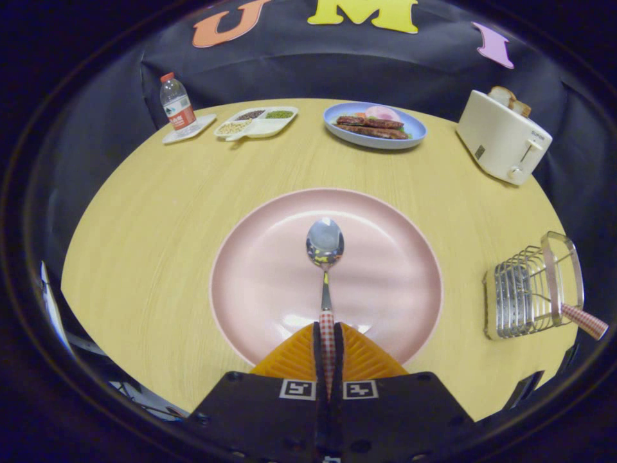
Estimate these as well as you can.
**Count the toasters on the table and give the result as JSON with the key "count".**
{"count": 1}

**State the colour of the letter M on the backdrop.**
Yellow

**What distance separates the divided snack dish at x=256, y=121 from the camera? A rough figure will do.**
around 36 cm

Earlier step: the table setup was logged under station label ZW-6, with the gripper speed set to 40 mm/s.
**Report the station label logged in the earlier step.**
ZW-6

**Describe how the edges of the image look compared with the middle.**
The edges are dark and curved, as with a fisheye lens, while the middle is well lit.

